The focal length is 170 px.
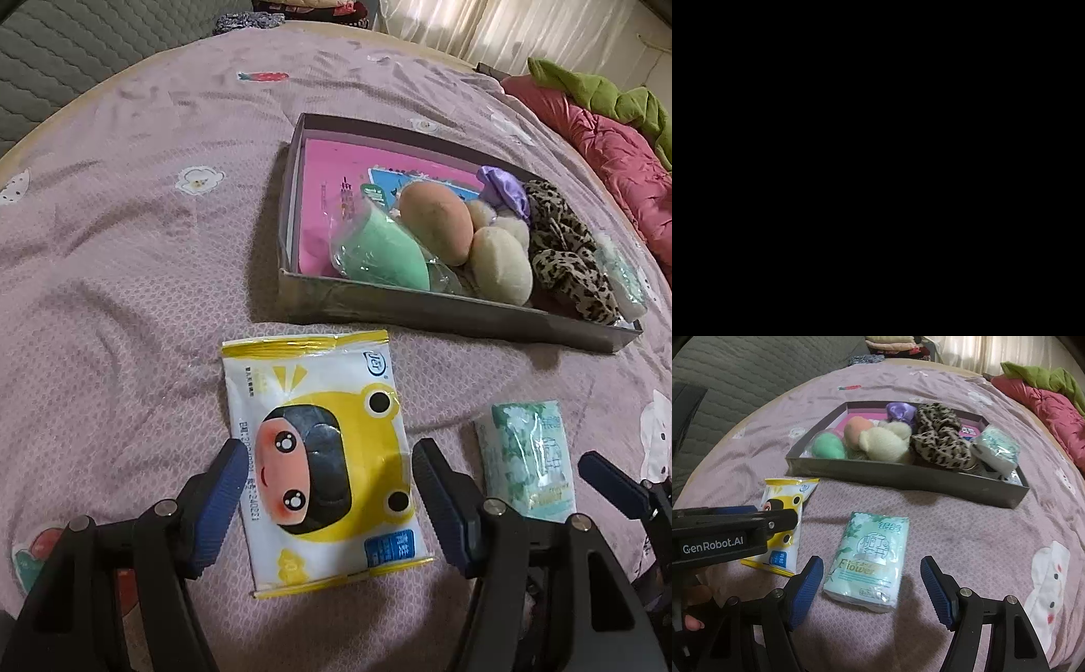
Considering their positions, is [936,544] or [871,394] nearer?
[936,544]

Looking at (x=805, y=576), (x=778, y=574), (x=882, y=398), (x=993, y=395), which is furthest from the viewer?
(x=993, y=395)

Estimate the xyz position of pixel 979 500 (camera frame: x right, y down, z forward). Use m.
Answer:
(0.116, -0.005, 0.169)

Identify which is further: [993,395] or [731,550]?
[993,395]

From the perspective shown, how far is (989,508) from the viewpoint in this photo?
16.1 centimetres

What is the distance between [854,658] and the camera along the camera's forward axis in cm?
9.0

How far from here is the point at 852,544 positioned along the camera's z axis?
12.7cm

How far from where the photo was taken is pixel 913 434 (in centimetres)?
18.4

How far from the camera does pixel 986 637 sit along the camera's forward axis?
0.284 ft

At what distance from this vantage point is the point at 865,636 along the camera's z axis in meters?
0.10

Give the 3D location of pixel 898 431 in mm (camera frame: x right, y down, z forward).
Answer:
(22, -80, 175)

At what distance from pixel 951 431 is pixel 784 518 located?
17.2 centimetres

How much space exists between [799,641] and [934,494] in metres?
0.19

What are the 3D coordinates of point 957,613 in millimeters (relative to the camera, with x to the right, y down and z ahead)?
(38, 50, 61)

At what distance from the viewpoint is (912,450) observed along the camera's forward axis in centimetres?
16.4

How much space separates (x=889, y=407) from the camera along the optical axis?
0.599 ft

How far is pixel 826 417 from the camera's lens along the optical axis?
0.27 metres

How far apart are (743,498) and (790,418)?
25.2cm

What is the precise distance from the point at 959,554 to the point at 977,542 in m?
0.03

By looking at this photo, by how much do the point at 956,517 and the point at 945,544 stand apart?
3.3 cm

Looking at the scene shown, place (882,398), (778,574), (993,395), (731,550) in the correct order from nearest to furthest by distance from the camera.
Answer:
1. (731,550)
2. (778,574)
3. (882,398)
4. (993,395)

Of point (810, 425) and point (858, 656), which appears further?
point (810, 425)

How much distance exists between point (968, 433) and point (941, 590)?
29.9cm
